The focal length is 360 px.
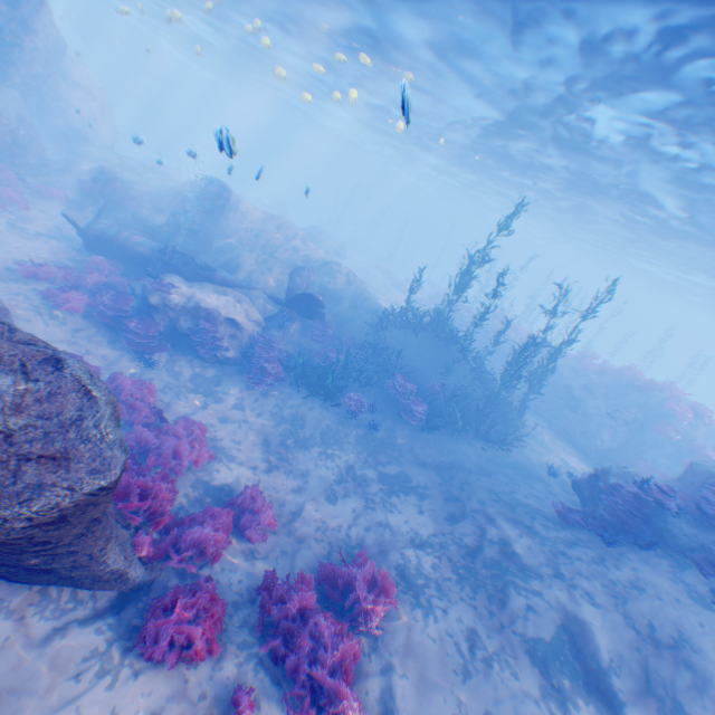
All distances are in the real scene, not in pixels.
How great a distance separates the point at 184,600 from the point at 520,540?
24.6 ft

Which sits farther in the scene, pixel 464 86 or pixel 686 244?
pixel 686 244

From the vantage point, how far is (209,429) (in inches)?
435

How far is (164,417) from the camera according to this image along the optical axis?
10164 millimetres

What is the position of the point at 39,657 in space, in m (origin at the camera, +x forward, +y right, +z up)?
(4.12, -3.66, -3.46)

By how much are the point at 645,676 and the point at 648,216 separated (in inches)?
1002

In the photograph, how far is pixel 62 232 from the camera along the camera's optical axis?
53.6 ft

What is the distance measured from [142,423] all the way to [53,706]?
619cm

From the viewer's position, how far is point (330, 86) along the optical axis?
2848 cm

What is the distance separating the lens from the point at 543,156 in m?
21.1

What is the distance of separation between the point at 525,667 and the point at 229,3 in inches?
1268

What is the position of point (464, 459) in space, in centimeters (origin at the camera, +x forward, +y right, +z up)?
(1266, 378, -362)

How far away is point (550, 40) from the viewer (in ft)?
36.5

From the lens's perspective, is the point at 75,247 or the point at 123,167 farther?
the point at 123,167

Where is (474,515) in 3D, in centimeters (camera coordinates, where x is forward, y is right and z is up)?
(987, 322, -436)

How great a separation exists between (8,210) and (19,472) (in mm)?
17702

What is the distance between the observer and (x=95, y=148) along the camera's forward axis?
2475 cm

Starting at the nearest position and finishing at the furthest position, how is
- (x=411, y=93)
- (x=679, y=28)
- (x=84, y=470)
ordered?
(x=84, y=470)
(x=679, y=28)
(x=411, y=93)

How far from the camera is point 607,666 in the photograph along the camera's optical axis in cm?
634

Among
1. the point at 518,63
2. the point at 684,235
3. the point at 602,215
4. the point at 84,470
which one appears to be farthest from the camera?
the point at 602,215

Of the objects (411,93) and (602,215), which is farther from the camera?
(602,215)

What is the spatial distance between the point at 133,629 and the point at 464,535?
719 cm

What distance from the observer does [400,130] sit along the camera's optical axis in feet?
66.0
